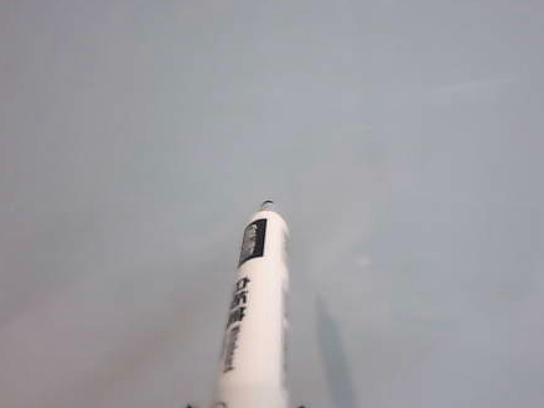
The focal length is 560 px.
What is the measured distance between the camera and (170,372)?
0.447 m

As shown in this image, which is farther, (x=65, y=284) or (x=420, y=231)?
(x=65, y=284)

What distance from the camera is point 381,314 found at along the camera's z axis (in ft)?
1.121

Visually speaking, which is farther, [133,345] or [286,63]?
[133,345]

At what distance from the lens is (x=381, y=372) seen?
354mm

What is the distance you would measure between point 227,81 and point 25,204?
217 mm

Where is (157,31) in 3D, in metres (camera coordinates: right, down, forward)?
(-0.073, -0.110, 0.364)

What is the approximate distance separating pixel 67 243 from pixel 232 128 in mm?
188

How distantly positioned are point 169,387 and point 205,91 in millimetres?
241

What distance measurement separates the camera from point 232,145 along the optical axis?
354mm

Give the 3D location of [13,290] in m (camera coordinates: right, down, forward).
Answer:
(-0.223, 0.075, 0.501)

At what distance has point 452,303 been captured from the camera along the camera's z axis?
321 millimetres

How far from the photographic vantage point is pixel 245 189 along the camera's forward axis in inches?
14.20

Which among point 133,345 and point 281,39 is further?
point 133,345

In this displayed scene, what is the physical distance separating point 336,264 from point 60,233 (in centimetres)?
23.3

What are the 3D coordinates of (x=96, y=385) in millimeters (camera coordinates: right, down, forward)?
(-149, 154, 490)

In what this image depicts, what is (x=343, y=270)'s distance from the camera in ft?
1.132

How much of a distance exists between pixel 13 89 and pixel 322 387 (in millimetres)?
309

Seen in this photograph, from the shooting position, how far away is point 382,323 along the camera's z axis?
1.125 feet

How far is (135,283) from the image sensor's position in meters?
0.433

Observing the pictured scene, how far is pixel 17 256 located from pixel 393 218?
0.328m
